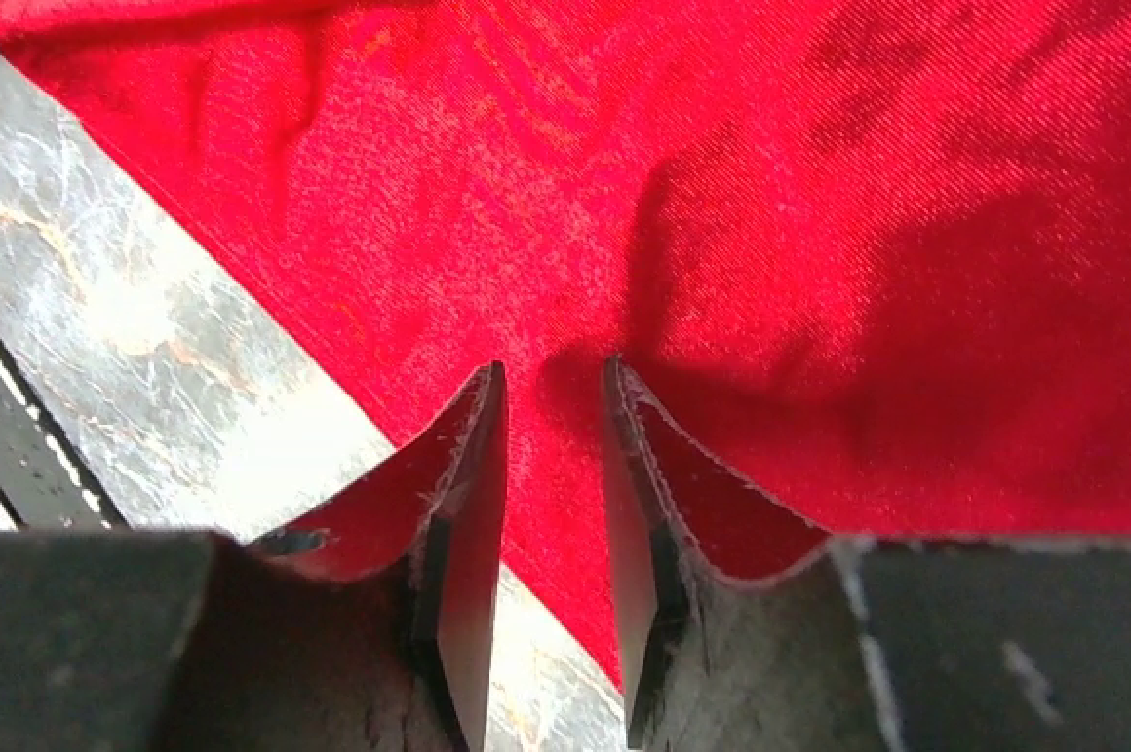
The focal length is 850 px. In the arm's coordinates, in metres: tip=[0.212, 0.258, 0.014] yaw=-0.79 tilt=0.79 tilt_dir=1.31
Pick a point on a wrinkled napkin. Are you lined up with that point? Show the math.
Wrinkled napkin: at (911, 110)
Where the gripper would land, going straight down: (571, 370)
Error right in the image ≈ 0.054 m
Error up in the image ≈ 0.048 m
Image right, in the arm's axes = (cos(yaw), sin(yaw)) = (cos(-0.79), sin(-0.79)) = (0.704, -0.710)
Image up, in the arm's axes = (-sin(yaw), cos(yaw)) = (0.710, 0.704)
Move = error right × image right + error up × image up = 0.054 × (0.704, -0.710) + 0.048 × (0.710, 0.704) = (0.072, -0.005) m
New position = tip + move = (0.212, 0.258) + (0.072, -0.005) = (0.284, 0.253) m
Distance to move = √(0.072² + (-0.005)²) = 0.072 m
Lined up (within 0.02 m)? 0.072 ≥ 0.02, so no
